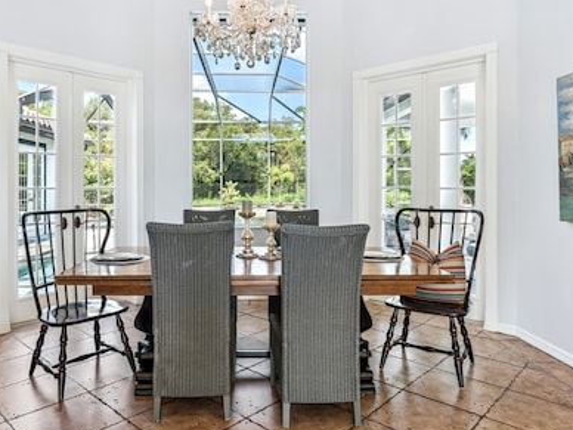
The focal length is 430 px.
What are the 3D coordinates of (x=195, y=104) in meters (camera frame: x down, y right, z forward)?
(-1.23, -1.01, 4.63)

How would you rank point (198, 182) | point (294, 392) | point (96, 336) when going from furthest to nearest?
point (198, 182) > point (96, 336) > point (294, 392)

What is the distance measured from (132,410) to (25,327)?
186 centimetres

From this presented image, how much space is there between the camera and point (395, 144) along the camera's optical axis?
14.3ft

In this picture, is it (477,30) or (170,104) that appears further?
(170,104)

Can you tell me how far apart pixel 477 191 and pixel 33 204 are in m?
3.85

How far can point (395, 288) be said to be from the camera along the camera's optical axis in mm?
2204

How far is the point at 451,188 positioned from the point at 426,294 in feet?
5.13

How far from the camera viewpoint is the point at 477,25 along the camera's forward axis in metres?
3.70

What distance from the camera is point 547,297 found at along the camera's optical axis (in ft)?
11.0

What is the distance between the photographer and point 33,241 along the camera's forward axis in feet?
12.2

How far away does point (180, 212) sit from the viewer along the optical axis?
4462mm

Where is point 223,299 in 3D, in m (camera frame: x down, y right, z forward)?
(0.40, -0.31, 2.07)

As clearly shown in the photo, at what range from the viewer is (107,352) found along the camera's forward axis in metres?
2.86

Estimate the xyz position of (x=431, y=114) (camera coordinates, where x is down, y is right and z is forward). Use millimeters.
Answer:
(-936, 1322, 4071)

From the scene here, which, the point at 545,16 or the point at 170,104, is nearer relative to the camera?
the point at 545,16

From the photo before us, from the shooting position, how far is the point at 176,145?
4.42 meters

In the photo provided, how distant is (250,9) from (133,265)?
189cm

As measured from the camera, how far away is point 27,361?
2837mm

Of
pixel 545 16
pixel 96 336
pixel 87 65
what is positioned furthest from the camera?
pixel 87 65

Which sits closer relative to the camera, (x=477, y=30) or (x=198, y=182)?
(x=477, y=30)

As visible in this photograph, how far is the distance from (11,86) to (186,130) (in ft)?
5.39

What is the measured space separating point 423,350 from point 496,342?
80 cm
